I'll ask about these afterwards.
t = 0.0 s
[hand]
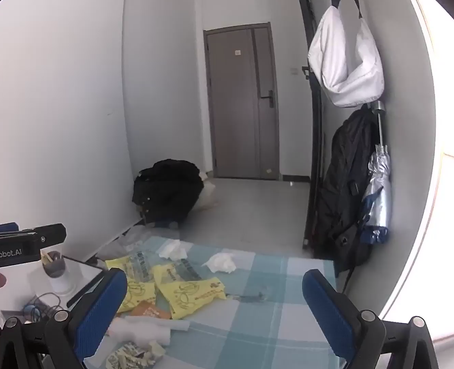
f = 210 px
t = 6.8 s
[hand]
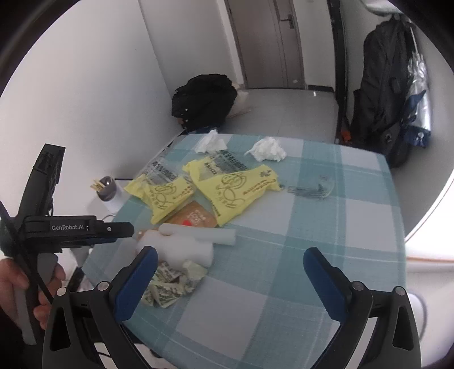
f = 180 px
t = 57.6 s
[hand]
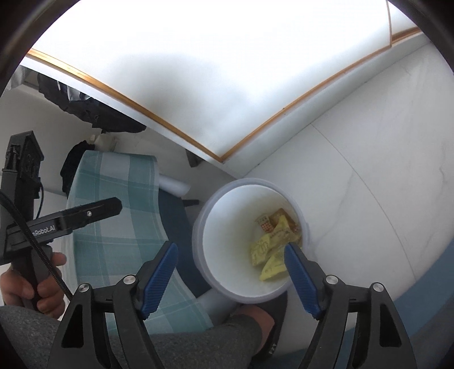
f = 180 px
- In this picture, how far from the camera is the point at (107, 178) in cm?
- around 30 cm
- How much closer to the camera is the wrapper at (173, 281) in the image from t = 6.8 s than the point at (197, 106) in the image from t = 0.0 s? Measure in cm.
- 222 cm
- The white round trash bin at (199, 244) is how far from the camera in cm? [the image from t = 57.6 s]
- around 30 cm
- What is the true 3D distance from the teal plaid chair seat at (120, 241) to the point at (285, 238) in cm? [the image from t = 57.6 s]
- around 33 cm
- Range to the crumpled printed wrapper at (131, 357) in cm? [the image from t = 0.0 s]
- around 18 cm
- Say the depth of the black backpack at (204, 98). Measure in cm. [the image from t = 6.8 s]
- around 95 cm
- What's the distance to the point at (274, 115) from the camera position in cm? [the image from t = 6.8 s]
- around 137 cm
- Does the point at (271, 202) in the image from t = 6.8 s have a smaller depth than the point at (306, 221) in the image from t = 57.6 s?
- yes
